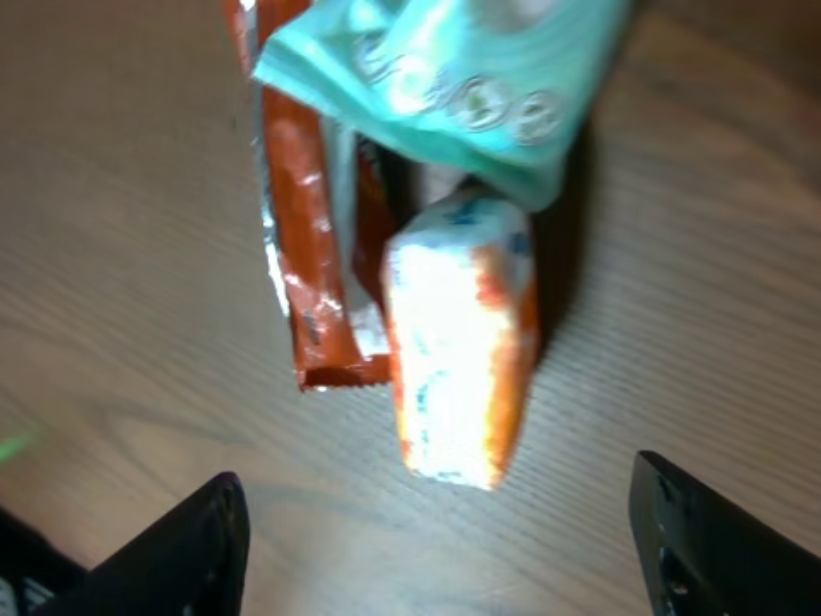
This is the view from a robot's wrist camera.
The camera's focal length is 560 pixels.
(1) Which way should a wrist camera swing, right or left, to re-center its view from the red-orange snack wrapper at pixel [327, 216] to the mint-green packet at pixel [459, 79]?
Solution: Right
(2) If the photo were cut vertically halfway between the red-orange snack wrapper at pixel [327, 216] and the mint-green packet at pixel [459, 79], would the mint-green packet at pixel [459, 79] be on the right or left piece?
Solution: Right
